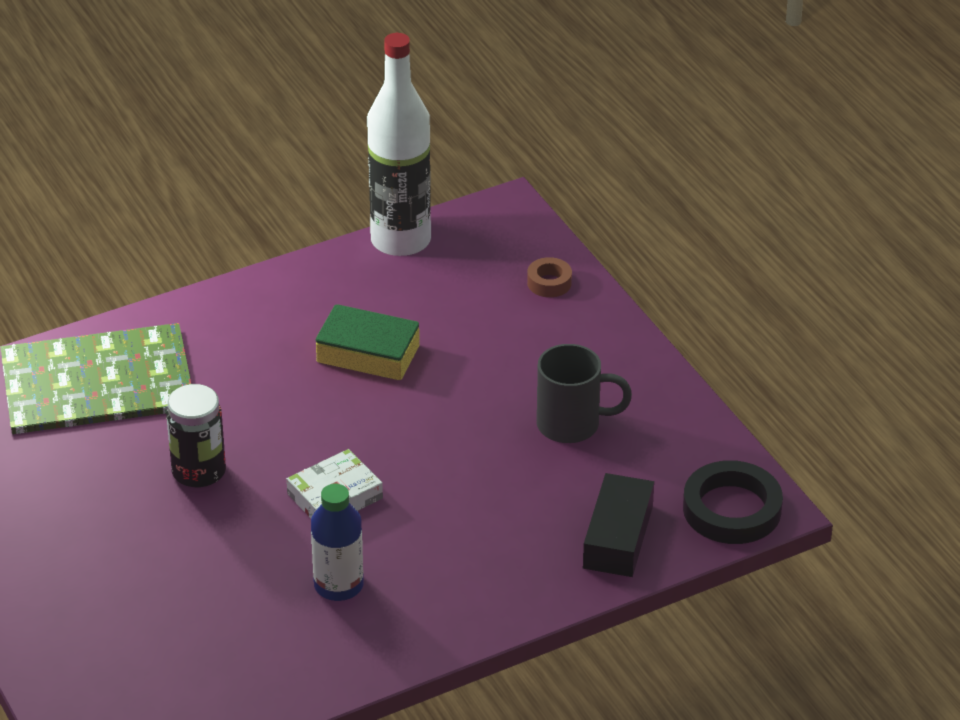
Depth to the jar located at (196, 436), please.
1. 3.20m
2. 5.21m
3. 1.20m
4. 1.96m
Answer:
1
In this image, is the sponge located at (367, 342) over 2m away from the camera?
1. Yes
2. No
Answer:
1
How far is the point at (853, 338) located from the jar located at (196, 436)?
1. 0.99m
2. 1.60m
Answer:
2
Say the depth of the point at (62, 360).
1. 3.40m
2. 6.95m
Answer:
1
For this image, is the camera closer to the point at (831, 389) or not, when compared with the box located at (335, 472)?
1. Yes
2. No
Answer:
2
